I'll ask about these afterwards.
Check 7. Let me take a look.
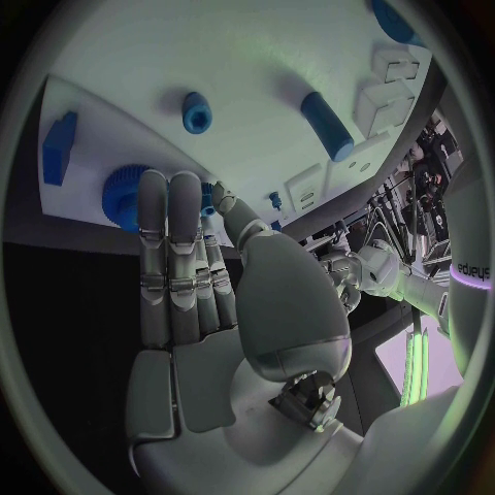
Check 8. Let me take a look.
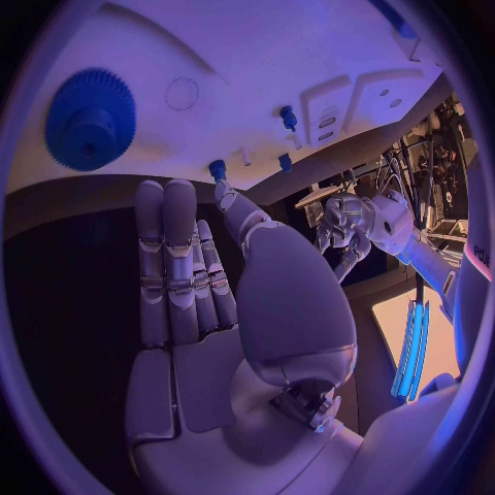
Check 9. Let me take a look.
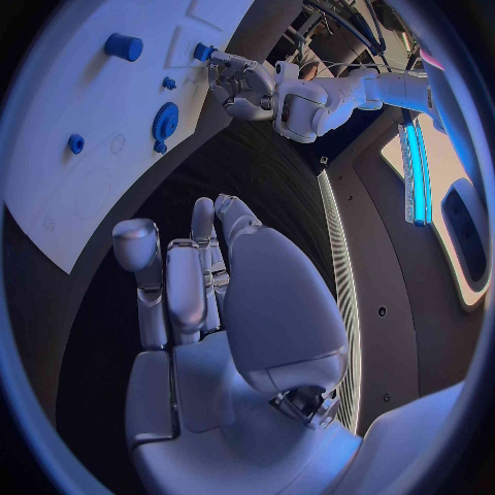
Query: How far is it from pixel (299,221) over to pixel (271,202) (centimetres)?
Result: 38.1 cm
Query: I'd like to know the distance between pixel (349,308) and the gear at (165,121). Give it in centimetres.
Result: 166.0 cm
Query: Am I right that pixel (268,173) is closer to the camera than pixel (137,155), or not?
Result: no
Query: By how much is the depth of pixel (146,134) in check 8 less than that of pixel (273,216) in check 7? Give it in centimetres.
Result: 17.7 cm
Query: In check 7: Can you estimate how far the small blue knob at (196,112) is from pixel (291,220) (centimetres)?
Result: 29.4 cm
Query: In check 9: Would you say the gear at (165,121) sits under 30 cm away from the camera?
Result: yes
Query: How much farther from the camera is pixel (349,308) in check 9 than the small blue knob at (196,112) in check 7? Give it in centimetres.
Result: 107.5 cm
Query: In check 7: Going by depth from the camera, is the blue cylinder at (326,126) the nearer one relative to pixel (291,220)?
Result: yes
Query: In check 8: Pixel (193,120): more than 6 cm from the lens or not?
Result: yes
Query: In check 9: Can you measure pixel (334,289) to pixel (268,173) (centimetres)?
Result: 124.9 cm
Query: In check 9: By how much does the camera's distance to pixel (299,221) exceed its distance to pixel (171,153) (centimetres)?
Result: 101.5 cm
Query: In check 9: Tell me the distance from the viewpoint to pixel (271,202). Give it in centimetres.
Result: 115.9 cm
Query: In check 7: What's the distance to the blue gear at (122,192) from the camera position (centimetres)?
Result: 7.4 cm
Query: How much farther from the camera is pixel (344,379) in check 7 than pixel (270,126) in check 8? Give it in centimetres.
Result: 121.2 cm
